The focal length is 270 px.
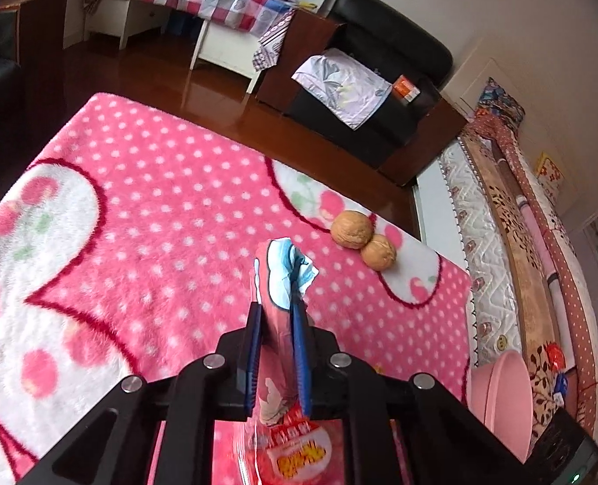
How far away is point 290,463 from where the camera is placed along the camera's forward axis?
0.110 metres

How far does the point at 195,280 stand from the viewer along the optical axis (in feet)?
0.584

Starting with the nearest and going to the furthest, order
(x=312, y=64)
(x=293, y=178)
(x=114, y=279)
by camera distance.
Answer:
1. (x=114, y=279)
2. (x=293, y=178)
3. (x=312, y=64)

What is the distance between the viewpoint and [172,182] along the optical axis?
0.205 m

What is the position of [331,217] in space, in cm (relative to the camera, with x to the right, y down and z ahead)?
(3.2, -2.5, 26.5)

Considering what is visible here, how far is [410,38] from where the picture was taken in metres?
1.162

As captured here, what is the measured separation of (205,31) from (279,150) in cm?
76.8

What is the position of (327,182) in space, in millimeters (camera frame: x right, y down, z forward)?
(126, -259, 1140)

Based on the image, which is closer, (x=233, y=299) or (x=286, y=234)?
(x=233, y=299)

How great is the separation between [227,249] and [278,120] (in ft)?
3.882

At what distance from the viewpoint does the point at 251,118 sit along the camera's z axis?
114.5cm

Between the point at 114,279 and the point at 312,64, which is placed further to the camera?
the point at 312,64

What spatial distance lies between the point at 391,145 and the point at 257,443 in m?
1.328

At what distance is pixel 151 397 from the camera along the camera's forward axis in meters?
0.062

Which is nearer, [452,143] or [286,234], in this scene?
[286,234]

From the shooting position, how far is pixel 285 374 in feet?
0.338

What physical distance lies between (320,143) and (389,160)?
365 millimetres

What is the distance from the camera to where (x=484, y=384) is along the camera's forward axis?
243mm

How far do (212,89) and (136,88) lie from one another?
38.1 cm

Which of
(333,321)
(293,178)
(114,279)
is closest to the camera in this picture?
(114,279)

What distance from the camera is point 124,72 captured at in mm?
946

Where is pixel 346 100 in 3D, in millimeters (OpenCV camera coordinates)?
(218, -620, 1055)

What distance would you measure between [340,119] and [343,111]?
59 mm
